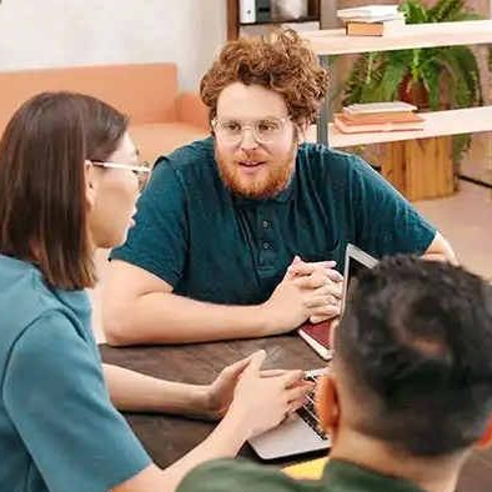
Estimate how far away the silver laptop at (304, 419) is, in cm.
213.9
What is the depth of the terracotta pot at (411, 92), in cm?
727.7
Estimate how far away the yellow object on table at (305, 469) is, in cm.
200.8
